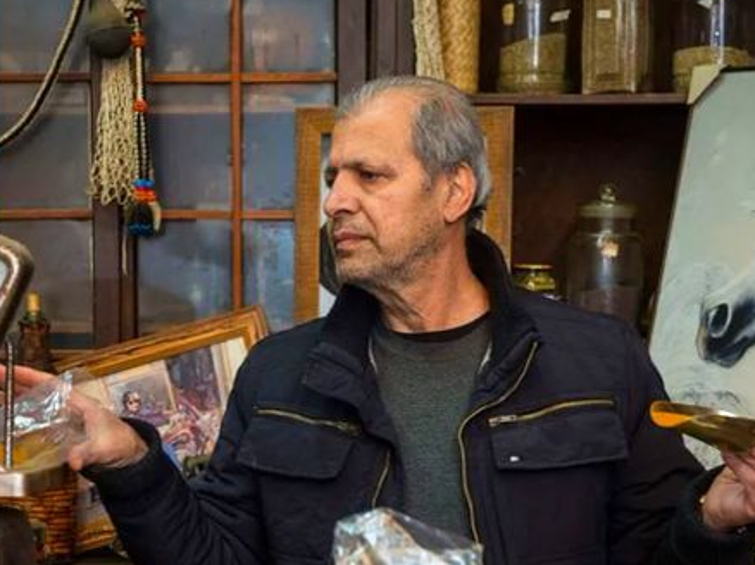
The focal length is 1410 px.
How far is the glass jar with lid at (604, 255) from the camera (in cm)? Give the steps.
Edge pixels: (610, 185), (602, 312)
Actual size ~ 27.9 cm
Size in pixels = sqrt((610 - 602)**2 + (312 - 185)**2) = 127 px
Depth = focal length * actual size / size in pixels = 1410 * 27.9 / 127 = 309.8 cm
